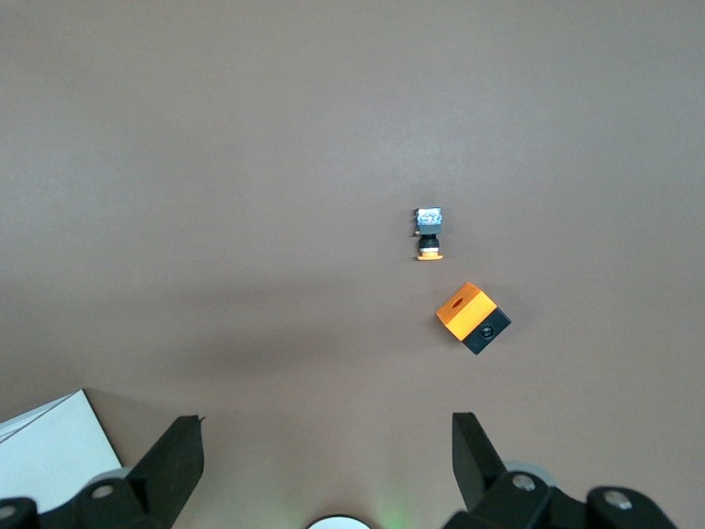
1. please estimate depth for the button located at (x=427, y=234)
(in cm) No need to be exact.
64cm
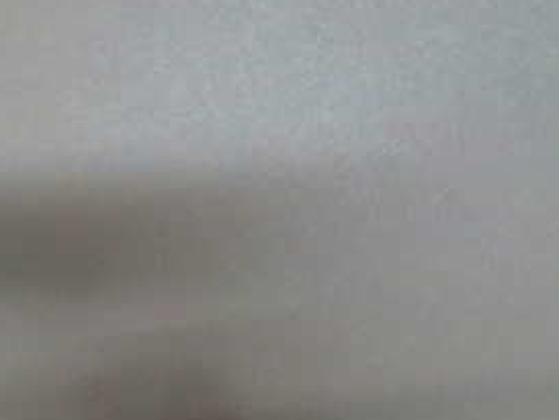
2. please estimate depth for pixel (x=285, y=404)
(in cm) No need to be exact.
21cm
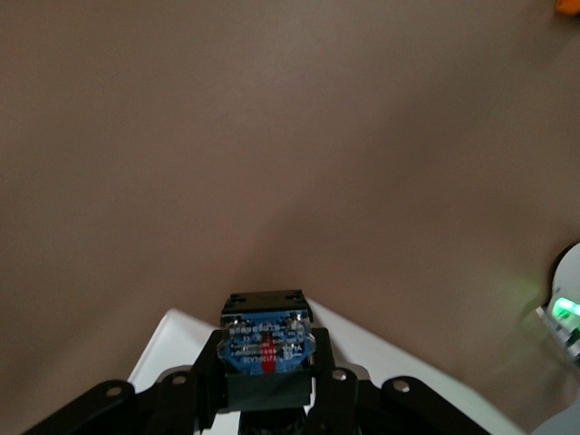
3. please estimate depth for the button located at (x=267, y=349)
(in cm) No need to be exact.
13cm
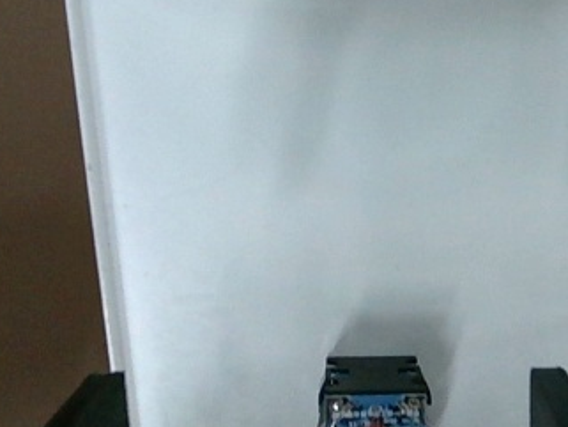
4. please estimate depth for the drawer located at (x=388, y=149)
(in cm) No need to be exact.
23cm
